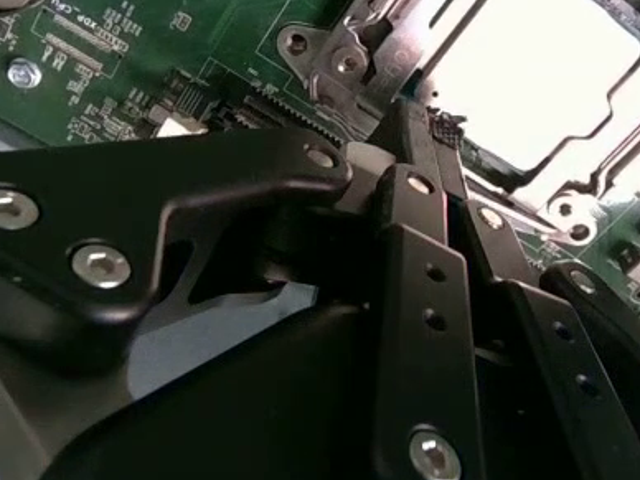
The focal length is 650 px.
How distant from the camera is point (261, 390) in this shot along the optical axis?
7.3 cm

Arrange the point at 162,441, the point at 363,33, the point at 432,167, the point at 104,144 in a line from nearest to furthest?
1. the point at 162,441
2. the point at 104,144
3. the point at 432,167
4. the point at 363,33

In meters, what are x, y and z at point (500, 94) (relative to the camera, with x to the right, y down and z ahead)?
(0.043, -0.035, 0.151)

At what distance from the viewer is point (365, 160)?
0.404 feet

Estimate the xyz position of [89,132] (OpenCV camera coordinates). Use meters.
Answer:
(-0.061, -0.029, 0.176)

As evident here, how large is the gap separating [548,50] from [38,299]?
4.78 inches

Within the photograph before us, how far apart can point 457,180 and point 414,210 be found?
26 mm

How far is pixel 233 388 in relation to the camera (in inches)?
2.84

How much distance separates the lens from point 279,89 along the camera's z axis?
0.538ft

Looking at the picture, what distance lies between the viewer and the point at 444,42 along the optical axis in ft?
0.481

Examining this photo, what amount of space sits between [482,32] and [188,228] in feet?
0.292

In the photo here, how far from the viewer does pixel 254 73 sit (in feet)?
0.531

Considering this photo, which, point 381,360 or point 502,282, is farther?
point 502,282

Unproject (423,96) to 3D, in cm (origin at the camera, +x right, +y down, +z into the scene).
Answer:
(2.5, -3.5, 15.4)

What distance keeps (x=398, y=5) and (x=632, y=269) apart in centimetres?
10.0

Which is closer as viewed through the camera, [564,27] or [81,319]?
[81,319]

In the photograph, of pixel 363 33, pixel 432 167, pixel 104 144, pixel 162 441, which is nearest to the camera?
pixel 162 441

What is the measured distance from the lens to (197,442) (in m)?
0.066

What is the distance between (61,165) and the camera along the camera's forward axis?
8.3 centimetres

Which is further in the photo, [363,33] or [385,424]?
[363,33]

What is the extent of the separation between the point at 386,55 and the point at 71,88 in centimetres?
8.2

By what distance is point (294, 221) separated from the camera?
0.105 metres
